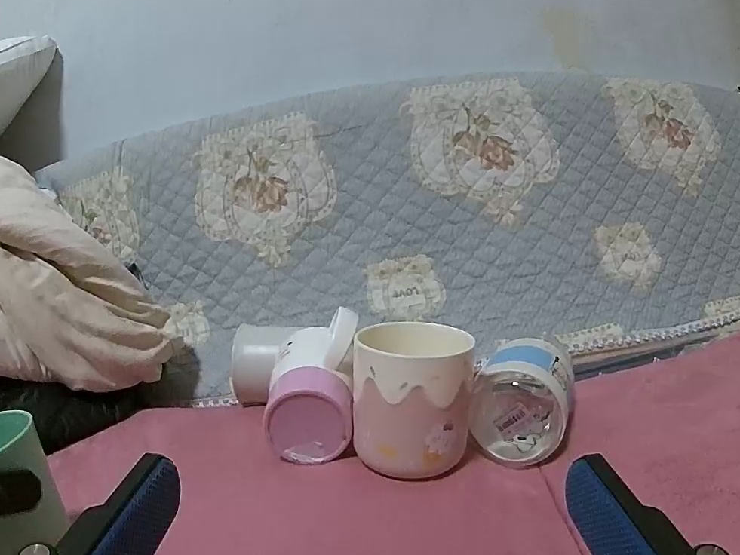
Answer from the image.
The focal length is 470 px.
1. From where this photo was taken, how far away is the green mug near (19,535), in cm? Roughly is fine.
approx. 14 cm
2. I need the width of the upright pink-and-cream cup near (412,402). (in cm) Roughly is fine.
approx. 8 cm
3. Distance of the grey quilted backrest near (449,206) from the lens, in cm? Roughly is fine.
approx. 55 cm
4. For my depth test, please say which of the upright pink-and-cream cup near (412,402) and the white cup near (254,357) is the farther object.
the white cup
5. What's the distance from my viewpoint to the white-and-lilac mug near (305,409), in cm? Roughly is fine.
approx. 32 cm
